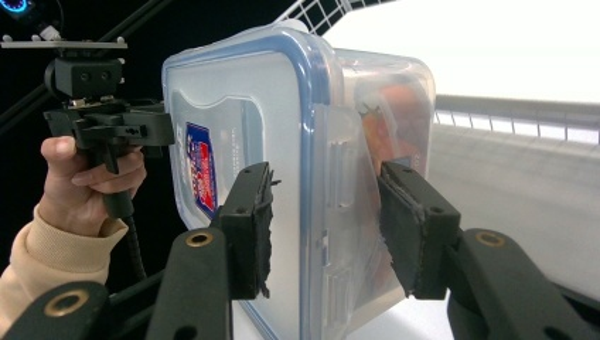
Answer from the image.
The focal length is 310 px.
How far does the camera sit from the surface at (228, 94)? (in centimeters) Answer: Looks like 16.1 cm.
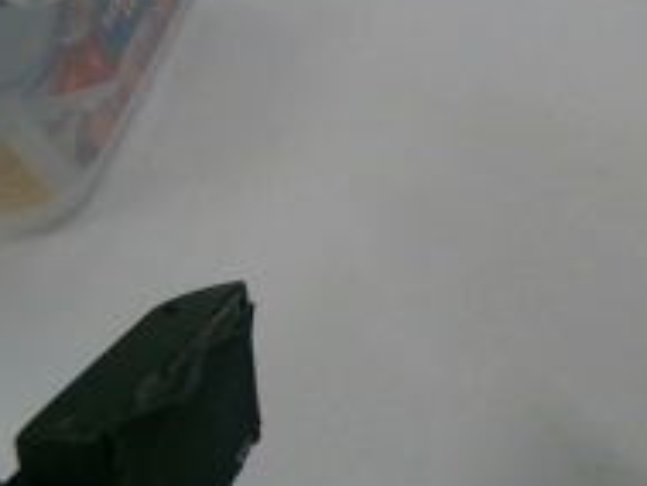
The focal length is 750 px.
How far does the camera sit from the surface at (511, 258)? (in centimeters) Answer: Looks like 16.5 cm.
